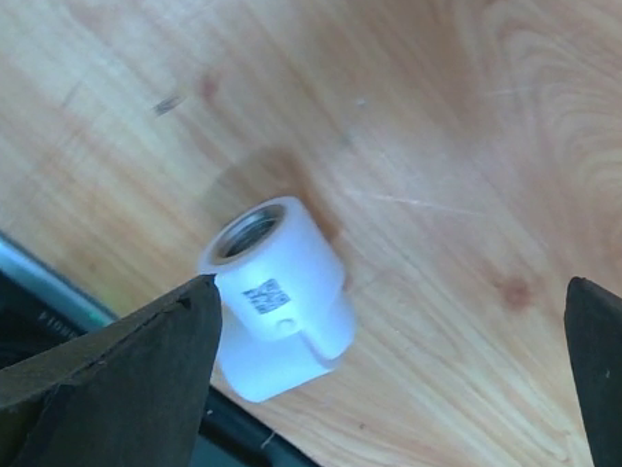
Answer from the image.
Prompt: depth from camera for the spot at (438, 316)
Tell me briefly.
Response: 8.8 inches, roughly.

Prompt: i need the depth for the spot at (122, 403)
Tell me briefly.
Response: Approximately 4.0 inches.

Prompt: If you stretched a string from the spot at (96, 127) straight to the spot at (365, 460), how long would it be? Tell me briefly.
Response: Somewhere around 6.9 inches.

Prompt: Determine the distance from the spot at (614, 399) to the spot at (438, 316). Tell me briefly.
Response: They're about 4.6 inches apart.

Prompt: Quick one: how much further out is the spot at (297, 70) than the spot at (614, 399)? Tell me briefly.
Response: Estimated 2.9 inches.

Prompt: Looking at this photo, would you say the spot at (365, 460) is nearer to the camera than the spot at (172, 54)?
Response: no

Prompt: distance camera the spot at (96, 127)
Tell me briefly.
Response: Around 7.7 inches.

